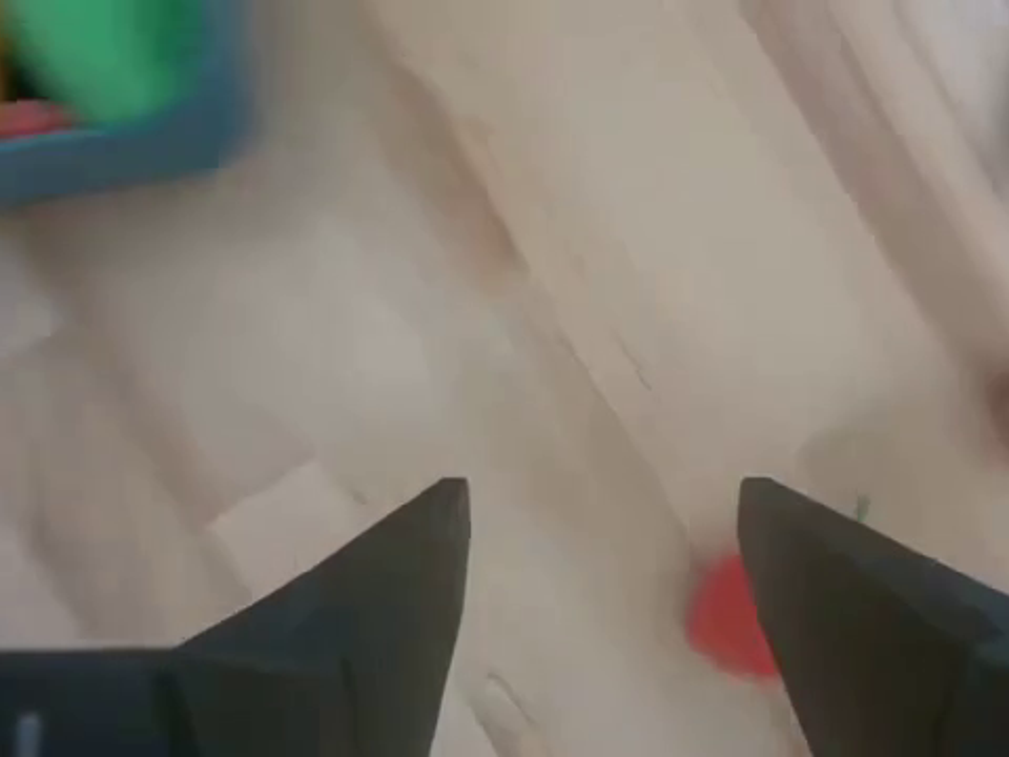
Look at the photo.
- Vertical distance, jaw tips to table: 12 cm.
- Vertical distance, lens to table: 23 cm.
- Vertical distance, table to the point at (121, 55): 5 cm.
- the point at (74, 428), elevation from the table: 0 cm.
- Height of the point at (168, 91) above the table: 4 cm.
